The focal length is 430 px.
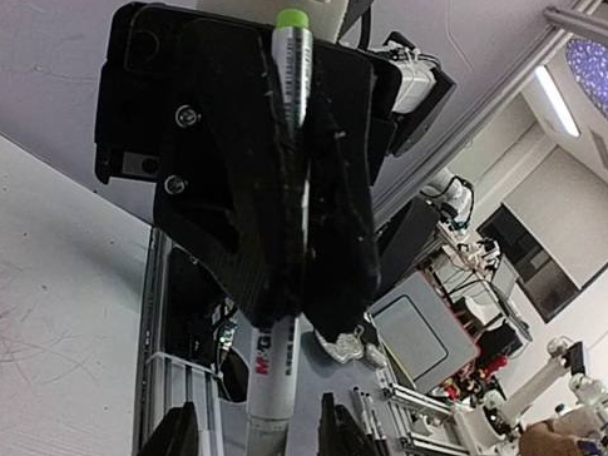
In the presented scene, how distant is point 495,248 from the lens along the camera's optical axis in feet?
9.623

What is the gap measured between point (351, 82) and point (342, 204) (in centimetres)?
4.7

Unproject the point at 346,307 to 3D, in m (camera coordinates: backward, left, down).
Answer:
(-0.073, -0.007, 0.014)

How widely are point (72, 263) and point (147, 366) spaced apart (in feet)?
0.523

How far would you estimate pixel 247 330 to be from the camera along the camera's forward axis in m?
0.636

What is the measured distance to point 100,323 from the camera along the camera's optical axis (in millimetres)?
451

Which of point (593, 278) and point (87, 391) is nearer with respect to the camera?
point (87, 391)

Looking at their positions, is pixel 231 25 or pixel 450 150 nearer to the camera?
pixel 231 25

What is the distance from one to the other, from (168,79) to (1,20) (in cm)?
56.4

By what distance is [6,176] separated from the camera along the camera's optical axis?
475 mm

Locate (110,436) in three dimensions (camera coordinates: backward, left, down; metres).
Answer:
(-0.359, 0.186, 0.211)

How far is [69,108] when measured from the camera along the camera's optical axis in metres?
0.548

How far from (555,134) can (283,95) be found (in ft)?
20.816

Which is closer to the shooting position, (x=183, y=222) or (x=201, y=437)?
(x=183, y=222)

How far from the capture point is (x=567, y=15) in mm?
585

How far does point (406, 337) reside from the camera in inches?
63.47

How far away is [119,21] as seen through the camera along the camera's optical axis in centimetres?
10.6
